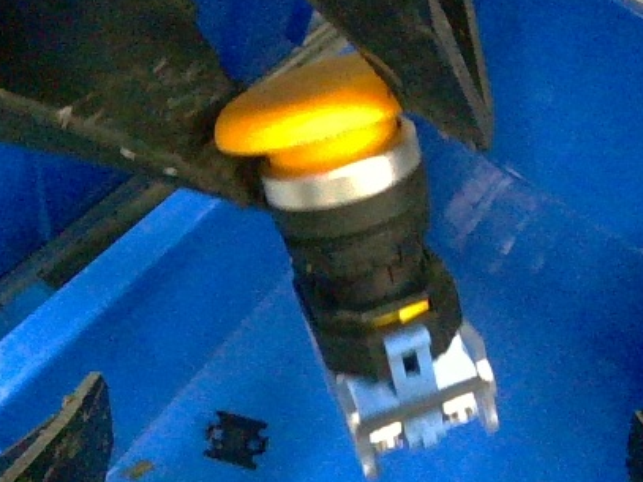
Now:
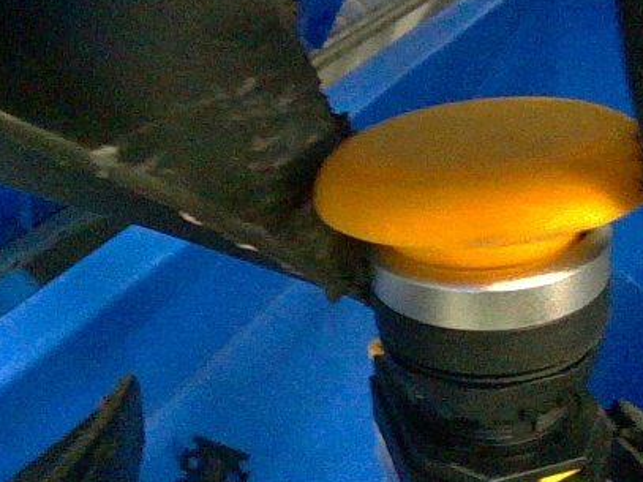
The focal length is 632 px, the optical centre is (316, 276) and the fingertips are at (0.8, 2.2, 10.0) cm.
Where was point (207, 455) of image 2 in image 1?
[229, 427]
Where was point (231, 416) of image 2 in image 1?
[247, 391]
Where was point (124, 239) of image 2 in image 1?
[132, 235]
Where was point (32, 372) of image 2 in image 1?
[70, 351]
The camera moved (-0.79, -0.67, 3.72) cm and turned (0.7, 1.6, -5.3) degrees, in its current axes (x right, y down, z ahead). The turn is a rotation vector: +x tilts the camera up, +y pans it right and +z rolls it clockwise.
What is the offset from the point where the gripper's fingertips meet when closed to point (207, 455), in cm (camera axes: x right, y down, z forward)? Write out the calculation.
In image 1: (229, 427)
Lens distortion: small
With the camera's turn undone = (229, 427) rotated by (-0.7, -1.6, 5.3) degrees = (197, 426)
Shift in y = 426 - 455 = -29 px
Pixels from centre = 426 - 276 = 150 px
Depth = (focal length · move down - pixels from centre · move ahead) / shift = (632 · (-0.67) - 150 · 3.72) / (-29) = (-423.44 - 558) / (-29) = -981.44 / (-29) = 33.8 cm
Right of the camera = (x - centre x) · depth / focal length = (207 - 316) · 33.8 / 632 = -5.8 cm
Down from the camera = (y - centre y) · depth / focal length = (455 - 276) · 33.8 / 632 = 9.6 cm
From the fingertips = (right, down, depth) - fingertips = (-5.8, 9.6, 33.8) - (0.8, 2.2, 10.0) = (-6.6, 7.4, 23.8) cm
Between the fingers? no
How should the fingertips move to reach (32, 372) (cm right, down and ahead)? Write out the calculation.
In image 1: (70, 351)
Lens distortion: small
With the camera's turn undone = (70, 351) rotated by (-0.7, -1.6, 5.3) degrees = (43, 336)
Shift in y = 336 - 372 = -36 px
Pixels from centre = 336 - 276 = 60 px
Depth = (focal length · move down - pixels from centre · move ahead) / shift = (632 · (-0.67) - 60 · 3.72) / (-36) = (-423.44 - 223.2) / (-36) = -646.64 / (-36) = 18.0 cm
Right of the camera = (x - centre x) · depth / focal length = (32 - 316) · 18.0 / 632 = -8.1 cm
Down from the camera = (y - centre y) · depth / focal length = (372 - 276) · 18.0 / 632 = 2.7 cm
From the fingertips = (right, down, depth) - fingertips = (-8.1, 2.7, 18.0) - (0.8, 2.2, 10.0) = (-8.9, 0.5, 8.0) cm
Between the fingers? no
